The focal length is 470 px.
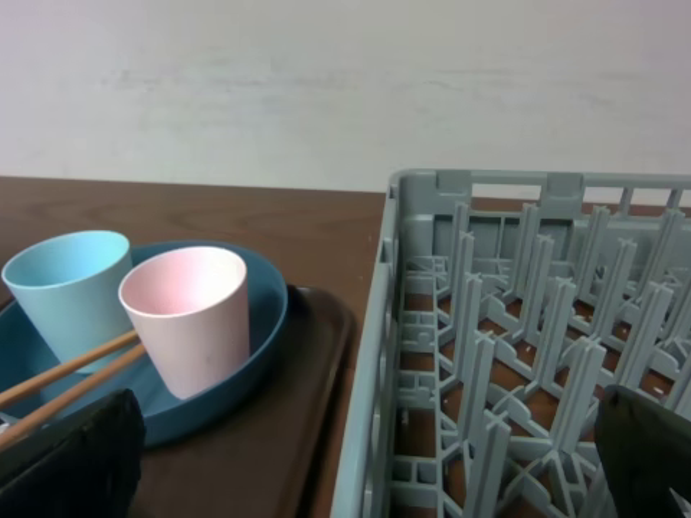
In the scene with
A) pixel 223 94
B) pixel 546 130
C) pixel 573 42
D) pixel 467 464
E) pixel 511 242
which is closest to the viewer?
pixel 467 464

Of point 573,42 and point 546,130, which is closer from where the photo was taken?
point 573,42

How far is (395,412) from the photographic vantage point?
0.908 feet

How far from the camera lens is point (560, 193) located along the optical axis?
373 mm

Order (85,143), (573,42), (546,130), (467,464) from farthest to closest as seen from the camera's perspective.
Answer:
(85,143) > (546,130) > (573,42) > (467,464)

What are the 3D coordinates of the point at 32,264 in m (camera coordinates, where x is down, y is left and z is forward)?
(0.003, 0.210, 0.318)

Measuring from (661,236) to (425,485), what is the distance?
294mm

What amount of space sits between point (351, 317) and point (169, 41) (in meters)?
0.409

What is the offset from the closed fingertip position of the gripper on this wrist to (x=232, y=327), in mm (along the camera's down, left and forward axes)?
(6, 69, 182)

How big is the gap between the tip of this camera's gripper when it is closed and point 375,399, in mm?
94

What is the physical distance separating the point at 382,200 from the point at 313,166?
101 mm

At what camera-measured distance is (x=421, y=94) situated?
0.527m

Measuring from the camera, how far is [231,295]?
0.264 m

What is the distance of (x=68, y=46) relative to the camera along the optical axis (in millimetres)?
580

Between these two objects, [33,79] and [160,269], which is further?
[33,79]

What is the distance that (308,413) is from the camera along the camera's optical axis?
0.300 metres

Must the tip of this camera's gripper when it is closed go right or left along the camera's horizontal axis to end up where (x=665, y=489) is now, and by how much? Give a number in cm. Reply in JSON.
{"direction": "right", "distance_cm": 5.1}

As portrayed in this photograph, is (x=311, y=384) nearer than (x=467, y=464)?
No

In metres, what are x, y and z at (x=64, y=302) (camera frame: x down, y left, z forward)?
(0.027, 0.171, 0.287)

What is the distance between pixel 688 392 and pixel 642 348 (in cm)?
4.2

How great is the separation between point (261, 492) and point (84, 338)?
15.4 cm

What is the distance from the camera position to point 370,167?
23.05 inches

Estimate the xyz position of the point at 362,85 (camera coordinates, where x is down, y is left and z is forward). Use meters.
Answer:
(-0.199, -0.019, 0.536)

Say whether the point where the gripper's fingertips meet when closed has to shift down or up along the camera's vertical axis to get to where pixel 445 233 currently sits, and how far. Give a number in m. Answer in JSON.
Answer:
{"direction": "up", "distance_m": 0.057}

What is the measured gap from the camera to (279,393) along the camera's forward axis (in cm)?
31.6

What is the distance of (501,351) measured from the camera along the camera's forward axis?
0.333m

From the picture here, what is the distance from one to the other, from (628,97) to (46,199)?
2.347 ft
